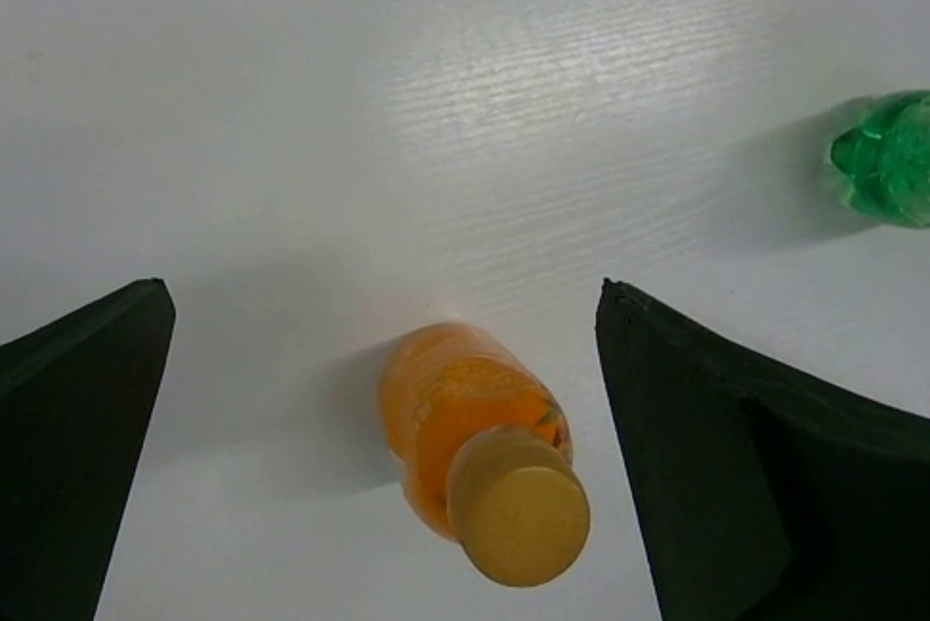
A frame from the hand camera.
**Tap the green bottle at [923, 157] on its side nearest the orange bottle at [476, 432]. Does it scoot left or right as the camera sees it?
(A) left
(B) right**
(B) right

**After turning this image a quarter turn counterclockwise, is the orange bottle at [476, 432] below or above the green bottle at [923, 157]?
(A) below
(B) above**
(A) below

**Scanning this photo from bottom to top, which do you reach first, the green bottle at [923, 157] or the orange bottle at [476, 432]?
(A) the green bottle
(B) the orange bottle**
(B) the orange bottle

